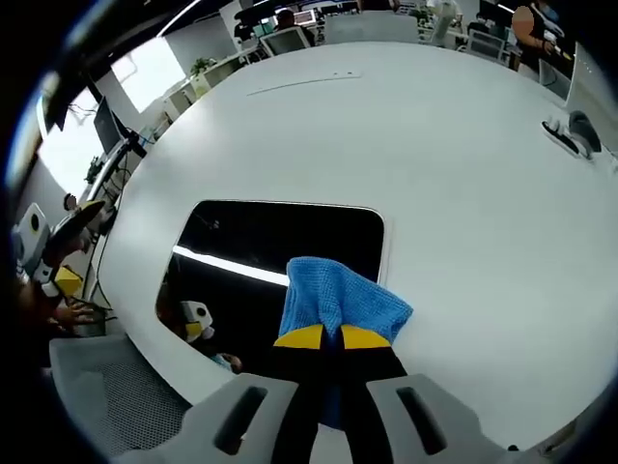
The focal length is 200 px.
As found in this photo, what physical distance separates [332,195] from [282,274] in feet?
0.277

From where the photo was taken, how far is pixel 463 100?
241mm

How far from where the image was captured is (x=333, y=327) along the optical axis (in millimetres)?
101

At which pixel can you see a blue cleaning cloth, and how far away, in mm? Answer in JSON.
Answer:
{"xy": [338, 298], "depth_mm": 112}

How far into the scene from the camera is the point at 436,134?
202mm

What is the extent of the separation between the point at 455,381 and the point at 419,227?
0.412 feet

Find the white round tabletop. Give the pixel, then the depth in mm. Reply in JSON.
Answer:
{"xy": [406, 145], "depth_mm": 201}

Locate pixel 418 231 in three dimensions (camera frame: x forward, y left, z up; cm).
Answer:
(15.0, -8.0, 0.2)

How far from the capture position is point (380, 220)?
158 mm

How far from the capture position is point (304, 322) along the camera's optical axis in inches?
4.39

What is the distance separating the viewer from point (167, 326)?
157mm

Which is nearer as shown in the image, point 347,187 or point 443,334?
point 443,334

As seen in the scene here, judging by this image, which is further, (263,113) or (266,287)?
(263,113)

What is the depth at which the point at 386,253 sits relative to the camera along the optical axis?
146 mm

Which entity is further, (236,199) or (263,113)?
(263,113)

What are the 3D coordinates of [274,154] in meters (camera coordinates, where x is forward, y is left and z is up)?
(0.244, 0.057, 0.104)

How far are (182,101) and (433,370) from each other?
5207 mm

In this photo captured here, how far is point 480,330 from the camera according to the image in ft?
0.332

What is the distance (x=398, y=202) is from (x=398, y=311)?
0.101 meters

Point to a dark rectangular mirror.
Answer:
(280, 256)
